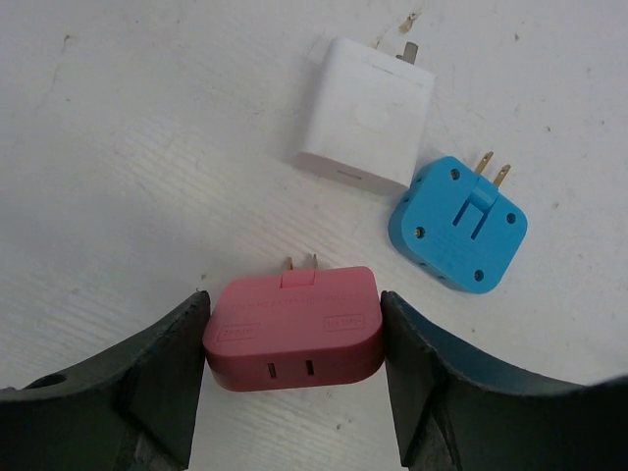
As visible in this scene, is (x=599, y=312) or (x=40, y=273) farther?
(x=599, y=312)

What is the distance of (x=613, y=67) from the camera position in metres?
0.24

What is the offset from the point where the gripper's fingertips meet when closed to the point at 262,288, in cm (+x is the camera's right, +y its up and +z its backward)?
(-1.5, 0.5, -0.4)

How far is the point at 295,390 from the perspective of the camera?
0.19 m

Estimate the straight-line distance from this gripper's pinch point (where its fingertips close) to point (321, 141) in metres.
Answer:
0.07

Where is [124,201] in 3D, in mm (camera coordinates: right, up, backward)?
(-90, 17, -174)

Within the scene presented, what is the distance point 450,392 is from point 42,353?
0.567 ft

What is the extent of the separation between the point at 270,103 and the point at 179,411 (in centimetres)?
14.4

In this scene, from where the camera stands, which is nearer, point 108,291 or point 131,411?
point 131,411

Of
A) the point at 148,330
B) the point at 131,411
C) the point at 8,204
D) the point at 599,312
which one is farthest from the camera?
the point at 599,312

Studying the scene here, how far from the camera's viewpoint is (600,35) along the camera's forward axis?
23.6cm

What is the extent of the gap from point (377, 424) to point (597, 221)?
7.05 inches

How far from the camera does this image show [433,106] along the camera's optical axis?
20.9 cm

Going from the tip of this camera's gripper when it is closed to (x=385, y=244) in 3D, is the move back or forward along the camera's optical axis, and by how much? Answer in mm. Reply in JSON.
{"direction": "forward", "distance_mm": 52}

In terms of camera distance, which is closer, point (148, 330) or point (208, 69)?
point (148, 330)

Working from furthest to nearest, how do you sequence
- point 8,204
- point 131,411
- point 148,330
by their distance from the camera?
point 8,204 → point 148,330 → point 131,411

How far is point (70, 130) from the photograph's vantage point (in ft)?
0.56

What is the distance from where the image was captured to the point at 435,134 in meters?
0.21

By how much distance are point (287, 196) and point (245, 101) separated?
51mm

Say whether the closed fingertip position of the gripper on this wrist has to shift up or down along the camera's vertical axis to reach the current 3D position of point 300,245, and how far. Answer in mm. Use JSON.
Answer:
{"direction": "up", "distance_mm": 21}

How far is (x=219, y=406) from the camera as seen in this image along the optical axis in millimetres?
180

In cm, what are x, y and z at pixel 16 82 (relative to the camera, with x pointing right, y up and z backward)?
(-13.3, 6.8, -16.6)

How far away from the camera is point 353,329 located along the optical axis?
4.88 inches

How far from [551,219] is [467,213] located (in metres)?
0.07

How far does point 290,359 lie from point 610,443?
0.300 ft

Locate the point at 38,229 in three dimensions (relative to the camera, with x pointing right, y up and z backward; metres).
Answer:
(-0.123, 0.004, -0.166)

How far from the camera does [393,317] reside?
123 millimetres
